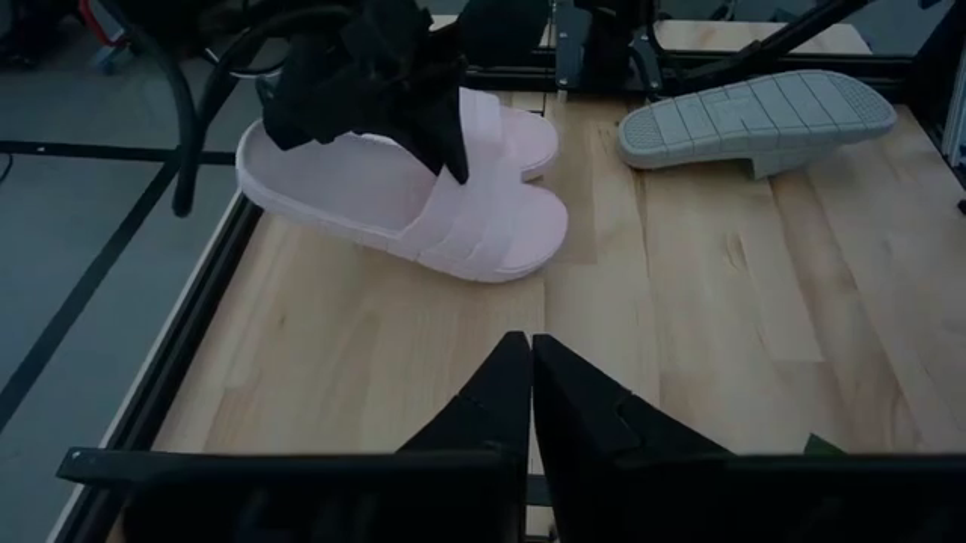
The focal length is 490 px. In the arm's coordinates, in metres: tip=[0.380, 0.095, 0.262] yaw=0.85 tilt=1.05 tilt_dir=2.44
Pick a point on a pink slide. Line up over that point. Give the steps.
Pink slide: at (480, 228)
Spot straight below the gripper: below the image
Offset right in the image ≈ -0.022 m
Offset up in the image ≈ 0.203 m
Image right, in the arm's axes = (cos(yaw), sin(yaw)) = (cos(0.85), sin(0.85)) = (0.660, 0.751)
Image up, in the arm's axes = (-sin(yaw), cos(yaw)) = (-0.751, 0.660)
Move = offset right × image right + offset up × image up = -0.022 × (0.660, 0.751) + 0.203 × (-0.751, 0.660) = (-0.167, 0.117) m
New position = tip + move = (0.380, 0.095) + (-0.167, 0.117) = (0.213, 0.212) m
Distance to move = √((-0.167)² + 0.117²) = 0.204 m
Lined up before moving (within 0.02 m)? 0.204 ≥ 0.02, so no
